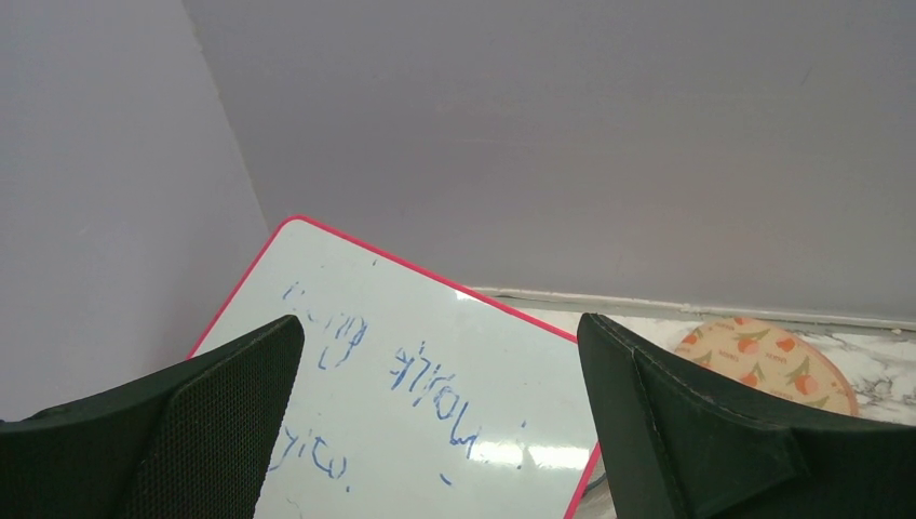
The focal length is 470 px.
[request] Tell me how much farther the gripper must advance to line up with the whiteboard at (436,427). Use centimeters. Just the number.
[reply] 7.1
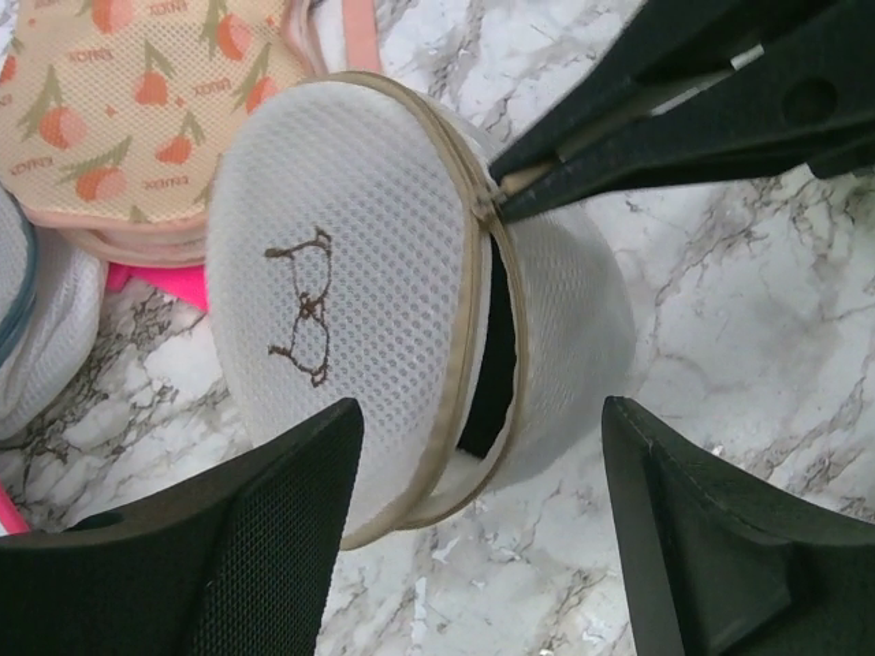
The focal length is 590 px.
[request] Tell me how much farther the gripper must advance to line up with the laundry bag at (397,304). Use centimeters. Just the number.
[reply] 3.3
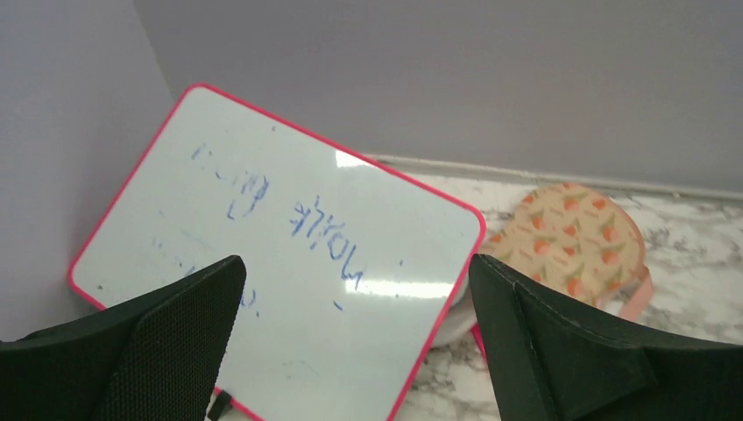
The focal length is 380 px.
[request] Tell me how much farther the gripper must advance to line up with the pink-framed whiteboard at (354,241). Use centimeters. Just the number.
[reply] 15.9
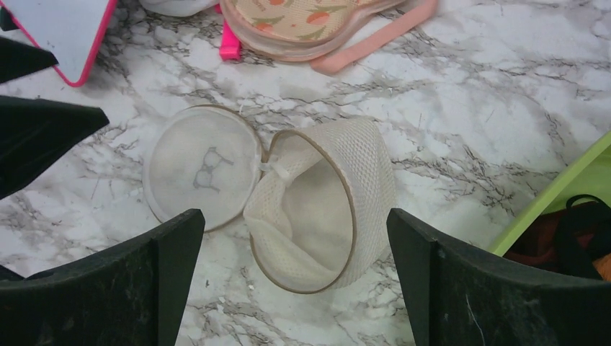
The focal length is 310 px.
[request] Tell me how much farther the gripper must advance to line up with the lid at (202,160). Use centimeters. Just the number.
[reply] 18.8
